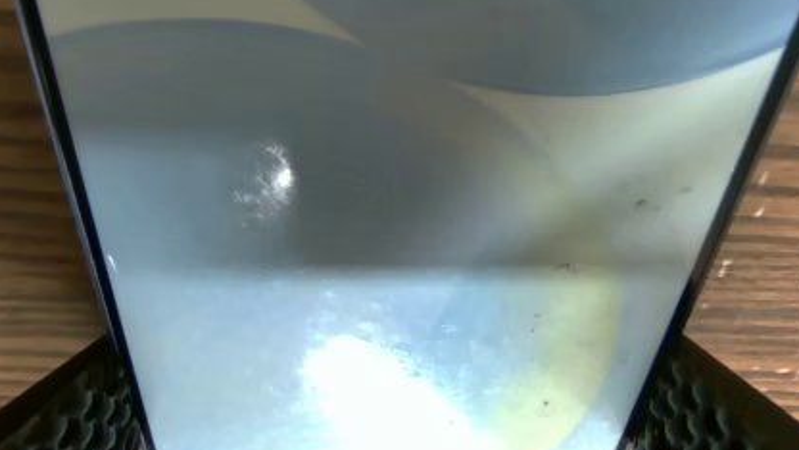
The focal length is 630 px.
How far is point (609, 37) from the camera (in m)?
0.060
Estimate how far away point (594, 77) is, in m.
0.062
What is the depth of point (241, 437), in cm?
9.5
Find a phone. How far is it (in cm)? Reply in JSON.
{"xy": [417, 54], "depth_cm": 6.1}
